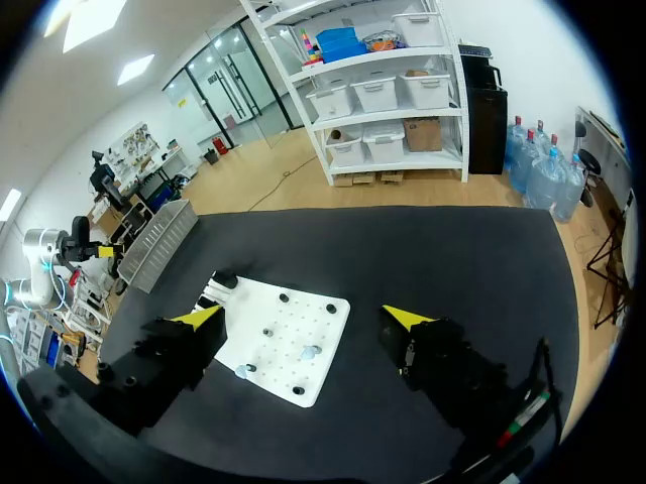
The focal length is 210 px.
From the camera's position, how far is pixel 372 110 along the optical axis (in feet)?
3.956

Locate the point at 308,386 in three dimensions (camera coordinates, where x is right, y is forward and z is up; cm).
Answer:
(-0.2, 21.6, -18.8)

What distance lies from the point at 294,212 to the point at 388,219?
20.9 centimetres

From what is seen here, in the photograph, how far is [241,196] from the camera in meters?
2.373

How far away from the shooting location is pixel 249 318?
0.318 m

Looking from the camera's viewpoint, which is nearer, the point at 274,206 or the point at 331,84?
the point at 331,84

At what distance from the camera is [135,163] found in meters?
2.939

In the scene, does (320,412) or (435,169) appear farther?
(435,169)

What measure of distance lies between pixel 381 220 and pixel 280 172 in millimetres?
2208

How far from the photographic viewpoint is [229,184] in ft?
9.083

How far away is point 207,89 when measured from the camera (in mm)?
3053

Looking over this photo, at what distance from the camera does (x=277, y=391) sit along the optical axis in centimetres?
22.2

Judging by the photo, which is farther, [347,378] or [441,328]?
[347,378]

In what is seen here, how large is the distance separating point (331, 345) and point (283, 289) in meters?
0.125

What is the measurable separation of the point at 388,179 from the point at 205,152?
4293 mm

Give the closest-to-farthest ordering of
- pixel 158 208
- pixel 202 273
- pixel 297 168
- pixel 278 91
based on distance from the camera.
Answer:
1. pixel 202 273
2. pixel 297 168
3. pixel 278 91
4. pixel 158 208

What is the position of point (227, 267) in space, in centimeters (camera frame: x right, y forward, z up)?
(-17.7, 43.2, -7.0)

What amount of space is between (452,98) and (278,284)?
1.625 meters

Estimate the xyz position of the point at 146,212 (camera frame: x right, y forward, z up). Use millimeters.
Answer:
(-2680, 2745, 379)

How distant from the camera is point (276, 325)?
0.294 m

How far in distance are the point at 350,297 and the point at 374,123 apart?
1.586 meters

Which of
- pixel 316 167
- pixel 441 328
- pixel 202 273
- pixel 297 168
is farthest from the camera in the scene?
pixel 297 168

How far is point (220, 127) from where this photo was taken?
3.699m
